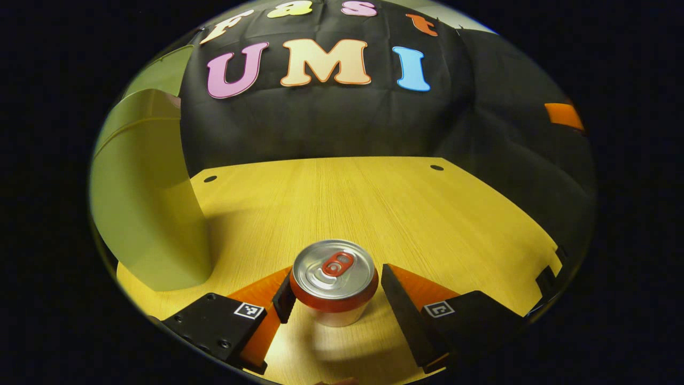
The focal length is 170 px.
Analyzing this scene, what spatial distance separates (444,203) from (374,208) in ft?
0.60

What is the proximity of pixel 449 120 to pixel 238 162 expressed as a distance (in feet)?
3.12

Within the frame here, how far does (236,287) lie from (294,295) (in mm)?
123

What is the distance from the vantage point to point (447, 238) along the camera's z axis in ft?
0.83

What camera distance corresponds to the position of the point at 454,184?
45.2 cm

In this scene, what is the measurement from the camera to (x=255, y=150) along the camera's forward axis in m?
0.61

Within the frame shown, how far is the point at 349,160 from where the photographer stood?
608mm

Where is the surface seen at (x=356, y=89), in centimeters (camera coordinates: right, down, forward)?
(5.2, -44.1, 51.1)

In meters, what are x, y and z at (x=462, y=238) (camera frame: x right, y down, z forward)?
(0.226, 0.095, 0.248)

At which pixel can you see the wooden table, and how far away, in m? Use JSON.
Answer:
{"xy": [374, 203], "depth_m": 0.359}

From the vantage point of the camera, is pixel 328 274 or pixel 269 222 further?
pixel 269 222

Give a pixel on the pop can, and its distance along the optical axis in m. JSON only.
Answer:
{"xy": [334, 281], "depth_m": 0.095}

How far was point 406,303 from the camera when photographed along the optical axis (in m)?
0.08

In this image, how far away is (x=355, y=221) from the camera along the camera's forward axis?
0.30 meters

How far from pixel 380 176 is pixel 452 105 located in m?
0.55

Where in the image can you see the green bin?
(149, 213)

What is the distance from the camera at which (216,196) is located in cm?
37.1

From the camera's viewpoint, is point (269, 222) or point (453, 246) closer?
point (453, 246)

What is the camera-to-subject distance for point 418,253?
22.8 centimetres

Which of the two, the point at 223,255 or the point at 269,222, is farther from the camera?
the point at 269,222
